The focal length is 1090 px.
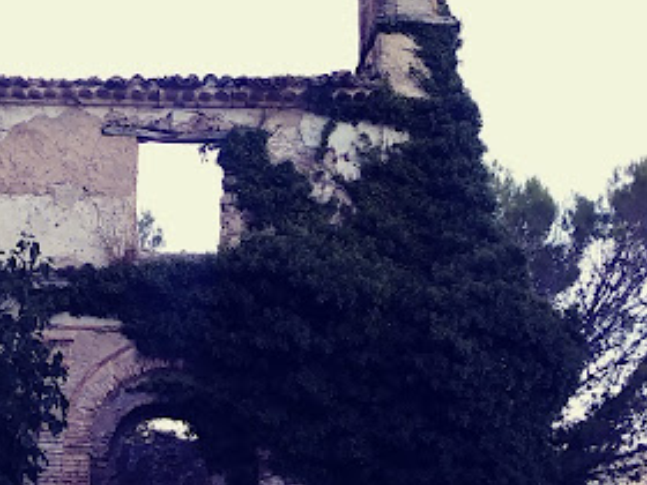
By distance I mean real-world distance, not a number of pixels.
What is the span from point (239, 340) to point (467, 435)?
3017 mm

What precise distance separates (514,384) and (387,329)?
1.69 meters

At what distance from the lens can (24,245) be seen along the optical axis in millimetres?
12869

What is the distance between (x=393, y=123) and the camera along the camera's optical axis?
15.3 m

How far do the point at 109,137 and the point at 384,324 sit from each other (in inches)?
175

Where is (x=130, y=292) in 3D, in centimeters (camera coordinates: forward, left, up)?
(1370, 245, -62)

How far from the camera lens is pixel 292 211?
47.2ft

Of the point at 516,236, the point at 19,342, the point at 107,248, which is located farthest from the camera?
the point at 516,236

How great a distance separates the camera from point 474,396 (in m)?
13.3

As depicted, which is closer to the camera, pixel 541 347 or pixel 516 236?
pixel 541 347

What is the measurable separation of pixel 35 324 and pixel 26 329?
18 centimetres

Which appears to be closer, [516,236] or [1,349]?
[1,349]

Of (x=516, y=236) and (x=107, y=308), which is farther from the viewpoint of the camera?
(x=516, y=236)

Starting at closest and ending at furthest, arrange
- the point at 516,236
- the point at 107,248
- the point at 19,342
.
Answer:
the point at 19,342 → the point at 107,248 → the point at 516,236

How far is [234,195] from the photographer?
1446cm

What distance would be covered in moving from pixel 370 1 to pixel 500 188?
397cm

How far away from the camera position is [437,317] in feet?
44.1

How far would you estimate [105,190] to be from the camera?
46.8 ft

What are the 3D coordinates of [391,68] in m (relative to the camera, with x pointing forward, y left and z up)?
(15.63, -0.91, 2.40)

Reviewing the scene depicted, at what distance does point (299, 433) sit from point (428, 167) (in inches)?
161

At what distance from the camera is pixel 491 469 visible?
13.2 m

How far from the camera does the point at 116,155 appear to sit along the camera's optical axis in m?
14.4

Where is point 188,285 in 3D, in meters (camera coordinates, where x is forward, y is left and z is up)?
(13.93, 1.74, -0.55)
